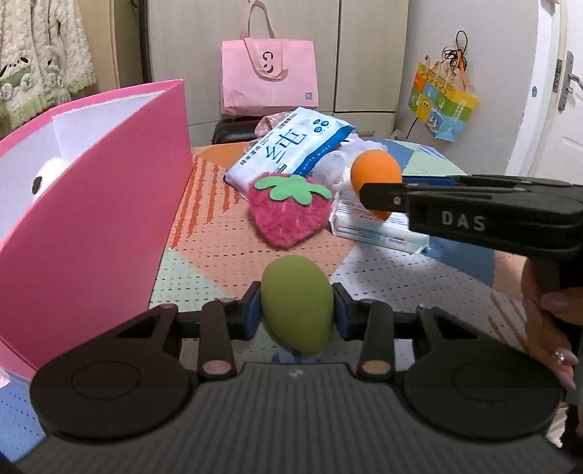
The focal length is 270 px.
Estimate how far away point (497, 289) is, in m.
0.173
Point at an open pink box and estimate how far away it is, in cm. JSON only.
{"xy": [95, 204], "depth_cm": 10.1}
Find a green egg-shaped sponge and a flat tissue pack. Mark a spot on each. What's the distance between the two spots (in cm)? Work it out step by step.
Green egg-shaped sponge: pixel (297, 302), depth ≈ 12.9 cm
Flat tissue pack: pixel (378, 229), depth ≈ 20.7 cm
Difference across the image ≈ 7.3 cm
Depth difference = 20.7 − 12.9 = 7.8 cm
Distance = √(difference across the image² + depth difference²) = √(7.3² + 7.8²) = 10.7 cm
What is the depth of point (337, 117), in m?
1.086
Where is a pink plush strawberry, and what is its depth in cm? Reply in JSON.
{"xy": [287, 211], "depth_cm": 19.4}
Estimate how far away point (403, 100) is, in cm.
109.4
